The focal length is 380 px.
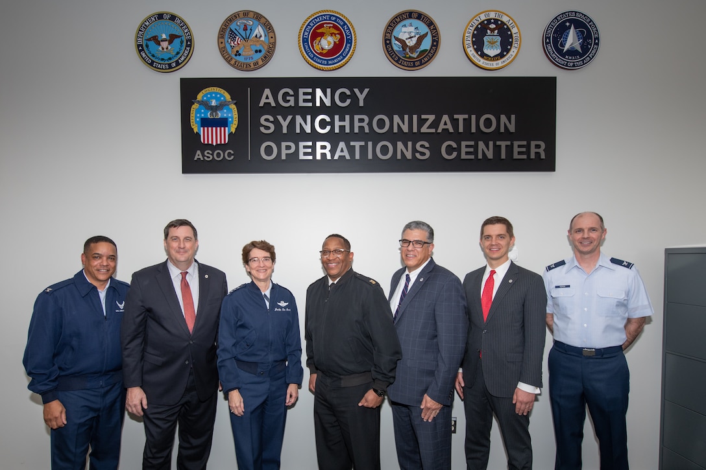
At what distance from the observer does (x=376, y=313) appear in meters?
2.29

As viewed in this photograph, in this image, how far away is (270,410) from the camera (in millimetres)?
2451

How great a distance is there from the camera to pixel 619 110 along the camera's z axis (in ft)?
10.3

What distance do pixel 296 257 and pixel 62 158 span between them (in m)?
2.08

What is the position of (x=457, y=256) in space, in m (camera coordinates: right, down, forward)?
(0.85, 0.17, 3.13)

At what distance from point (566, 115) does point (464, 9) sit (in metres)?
1.20

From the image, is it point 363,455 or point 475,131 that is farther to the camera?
point 475,131

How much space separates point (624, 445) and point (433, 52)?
10.4 ft

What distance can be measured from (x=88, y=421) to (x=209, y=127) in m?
2.21

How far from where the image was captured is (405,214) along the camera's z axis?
313cm

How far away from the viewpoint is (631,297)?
8.54ft

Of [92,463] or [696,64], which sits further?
[696,64]

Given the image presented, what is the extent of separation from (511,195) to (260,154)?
2072 millimetres

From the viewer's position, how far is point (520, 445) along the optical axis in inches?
92.4

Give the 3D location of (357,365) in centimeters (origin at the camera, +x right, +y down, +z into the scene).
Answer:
(3, 78, 230)

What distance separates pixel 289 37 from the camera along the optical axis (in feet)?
10.3

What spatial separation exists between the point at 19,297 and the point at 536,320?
3.91 meters

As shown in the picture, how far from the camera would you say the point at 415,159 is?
313cm

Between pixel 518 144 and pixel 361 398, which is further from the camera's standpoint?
pixel 518 144

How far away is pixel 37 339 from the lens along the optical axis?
2.32 meters

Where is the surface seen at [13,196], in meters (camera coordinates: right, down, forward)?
(-2.76, -0.31, 3.13)
